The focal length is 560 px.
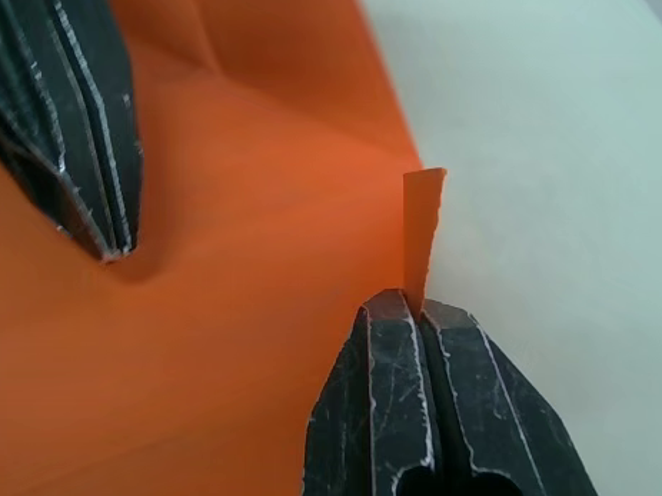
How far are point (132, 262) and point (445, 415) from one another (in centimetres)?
7.6

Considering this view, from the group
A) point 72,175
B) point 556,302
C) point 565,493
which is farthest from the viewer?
point 556,302

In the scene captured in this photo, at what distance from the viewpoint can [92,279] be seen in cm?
11.3

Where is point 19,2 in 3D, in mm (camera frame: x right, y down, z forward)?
(-53, -42, 98)

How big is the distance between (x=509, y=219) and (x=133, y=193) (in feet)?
0.319

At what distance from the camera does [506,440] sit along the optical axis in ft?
0.197

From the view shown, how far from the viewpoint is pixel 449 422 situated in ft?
0.203

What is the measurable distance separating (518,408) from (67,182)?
0.273 ft

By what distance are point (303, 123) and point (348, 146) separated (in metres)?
0.012

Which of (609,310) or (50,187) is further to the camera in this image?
(609,310)

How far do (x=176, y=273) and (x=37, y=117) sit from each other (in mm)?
37

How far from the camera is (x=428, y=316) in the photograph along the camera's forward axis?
0.260 ft

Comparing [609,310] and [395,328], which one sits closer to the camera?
[395,328]

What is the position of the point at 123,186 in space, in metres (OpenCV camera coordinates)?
(-0.039, -0.012, 0.108)

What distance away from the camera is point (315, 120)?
14.3 centimetres

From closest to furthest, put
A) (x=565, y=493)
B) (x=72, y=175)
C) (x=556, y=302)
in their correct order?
(x=565, y=493)
(x=72, y=175)
(x=556, y=302)

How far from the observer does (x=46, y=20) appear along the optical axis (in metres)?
0.101

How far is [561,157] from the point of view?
175 millimetres

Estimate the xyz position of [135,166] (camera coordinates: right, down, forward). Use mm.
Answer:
(-37, -16, 110)

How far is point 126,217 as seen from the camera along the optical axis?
10.8 centimetres

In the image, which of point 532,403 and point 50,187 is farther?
point 50,187

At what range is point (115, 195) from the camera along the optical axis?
0.107m
